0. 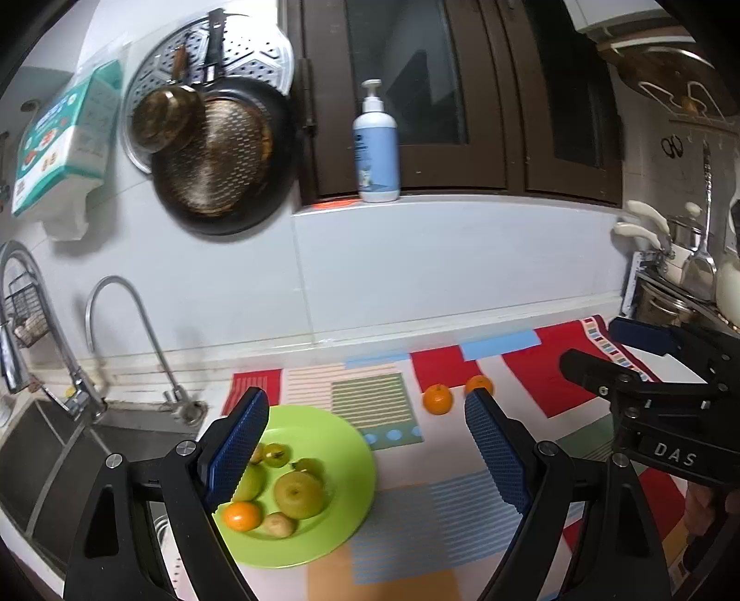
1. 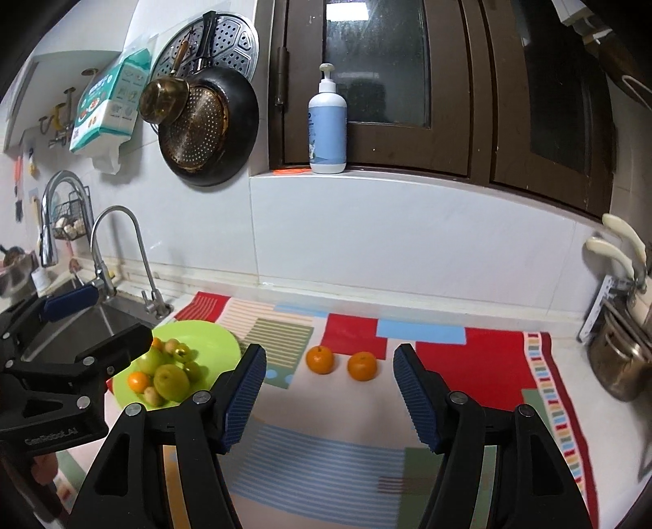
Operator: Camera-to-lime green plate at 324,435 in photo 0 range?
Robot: 32 centimeters, roughly.
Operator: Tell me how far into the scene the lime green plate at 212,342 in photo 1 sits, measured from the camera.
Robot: 37 centimeters, roughly.
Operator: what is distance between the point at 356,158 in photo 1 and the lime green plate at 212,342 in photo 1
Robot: It comes to 39 centimeters.
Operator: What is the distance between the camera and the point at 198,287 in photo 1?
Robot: It's roughly 51 centimeters from the lens.
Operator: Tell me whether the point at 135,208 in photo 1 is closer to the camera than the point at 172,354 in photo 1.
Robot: nope
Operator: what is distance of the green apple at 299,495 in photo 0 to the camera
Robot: It's about 21 centimeters away.
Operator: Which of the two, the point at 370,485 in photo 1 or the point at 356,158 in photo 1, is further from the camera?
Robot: It would be the point at 356,158 in photo 1.
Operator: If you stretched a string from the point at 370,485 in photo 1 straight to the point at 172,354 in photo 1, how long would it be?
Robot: I'd say 34 centimeters.
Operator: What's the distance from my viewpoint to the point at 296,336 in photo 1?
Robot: I'd estimate 40 centimeters.
